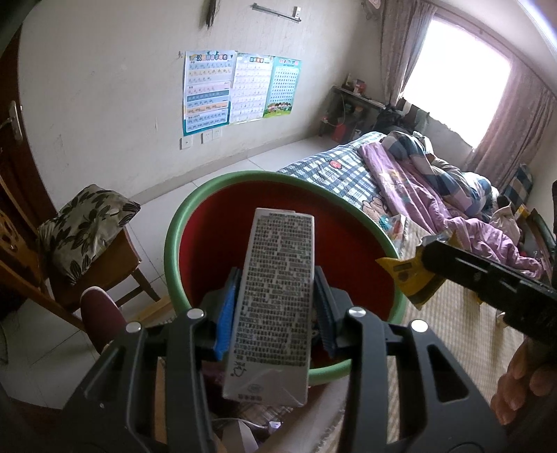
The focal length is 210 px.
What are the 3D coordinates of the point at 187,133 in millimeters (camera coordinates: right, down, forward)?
(-615, -577, 1288)

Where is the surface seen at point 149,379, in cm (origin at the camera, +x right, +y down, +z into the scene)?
(-4.5, 5.7, 4.9)

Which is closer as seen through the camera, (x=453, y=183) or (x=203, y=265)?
(x=203, y=265)

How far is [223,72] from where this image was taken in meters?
1.167

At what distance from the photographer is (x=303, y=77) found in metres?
1.776

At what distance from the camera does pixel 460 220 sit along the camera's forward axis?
832mm

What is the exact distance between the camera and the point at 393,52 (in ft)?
5.685

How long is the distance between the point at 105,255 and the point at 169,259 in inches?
26.18

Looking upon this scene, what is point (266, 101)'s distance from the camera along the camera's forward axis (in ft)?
5.448

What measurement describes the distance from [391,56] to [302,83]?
1323 mm

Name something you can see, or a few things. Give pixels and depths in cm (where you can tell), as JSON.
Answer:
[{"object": "leaf-patterned cushion", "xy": [84, 227]}, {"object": "tall milk carton", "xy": [275, 296], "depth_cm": 9.8}]

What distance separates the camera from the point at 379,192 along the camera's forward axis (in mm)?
1095

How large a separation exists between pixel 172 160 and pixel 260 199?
1.323 meters

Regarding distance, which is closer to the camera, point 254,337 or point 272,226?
point 254,337

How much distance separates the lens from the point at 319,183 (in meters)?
0.984

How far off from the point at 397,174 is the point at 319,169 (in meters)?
0.577

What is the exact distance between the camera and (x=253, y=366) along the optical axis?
3.00 inches

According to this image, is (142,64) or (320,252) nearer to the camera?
(320,252)
